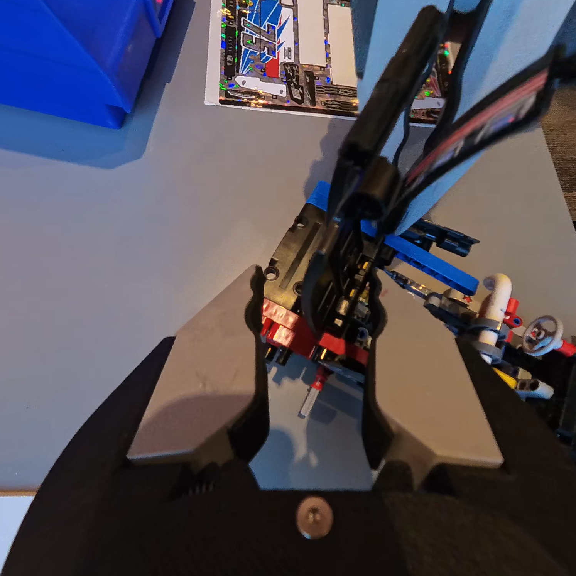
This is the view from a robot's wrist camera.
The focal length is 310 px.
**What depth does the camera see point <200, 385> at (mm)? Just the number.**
79

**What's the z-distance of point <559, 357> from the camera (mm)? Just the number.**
152

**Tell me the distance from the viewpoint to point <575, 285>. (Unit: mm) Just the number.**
215

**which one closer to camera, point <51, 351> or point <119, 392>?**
point <119, 392>

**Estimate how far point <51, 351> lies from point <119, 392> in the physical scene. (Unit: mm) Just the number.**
135

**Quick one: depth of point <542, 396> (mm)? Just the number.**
147

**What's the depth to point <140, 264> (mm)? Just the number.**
198

